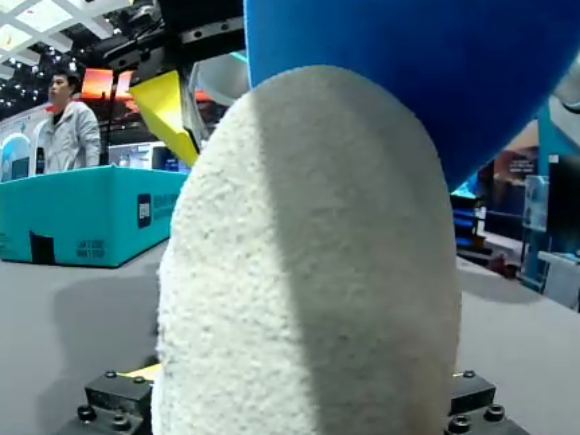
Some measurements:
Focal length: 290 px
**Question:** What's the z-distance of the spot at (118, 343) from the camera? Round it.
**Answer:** 17 centimetres

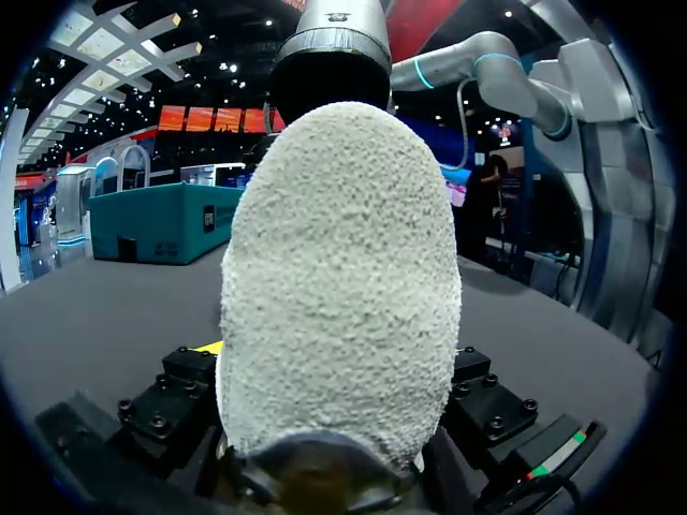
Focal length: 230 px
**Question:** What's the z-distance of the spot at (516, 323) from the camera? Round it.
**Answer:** 19 centimetres

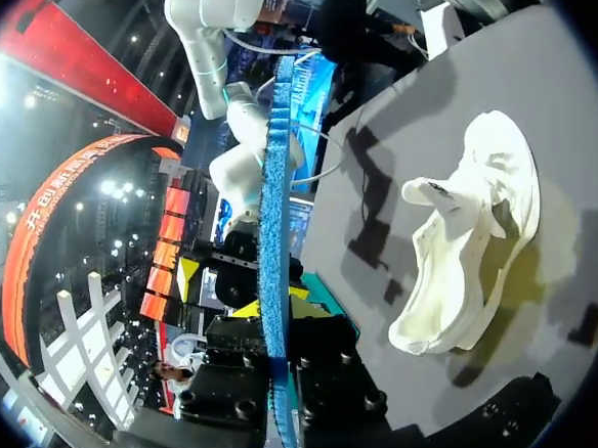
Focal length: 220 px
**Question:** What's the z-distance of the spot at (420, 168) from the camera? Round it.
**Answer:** 35 centimetres

